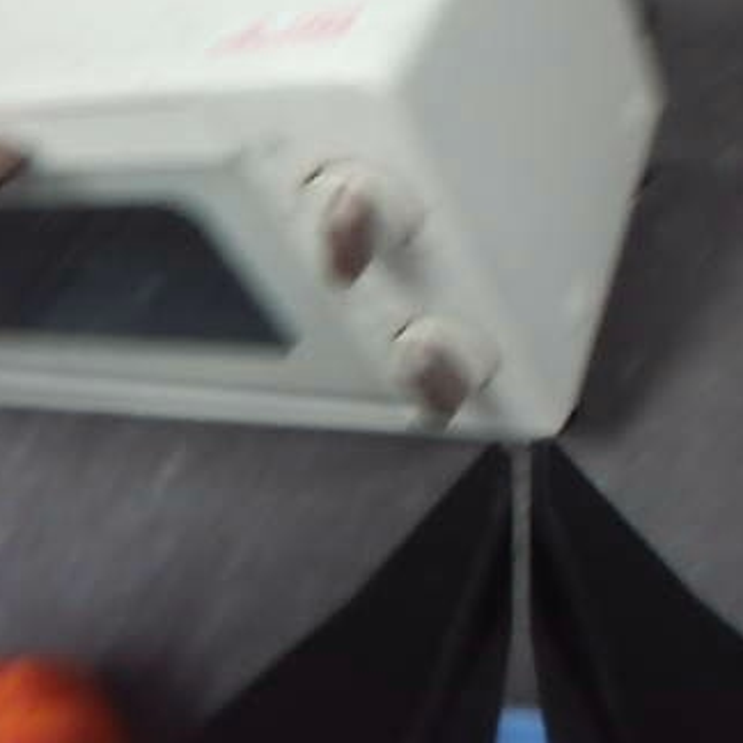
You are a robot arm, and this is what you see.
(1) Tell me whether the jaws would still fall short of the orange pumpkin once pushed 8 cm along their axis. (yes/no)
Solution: Yes
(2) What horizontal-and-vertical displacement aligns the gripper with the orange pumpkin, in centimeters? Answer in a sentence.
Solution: That's 16.2 cm to the left and 20.0 cm down.
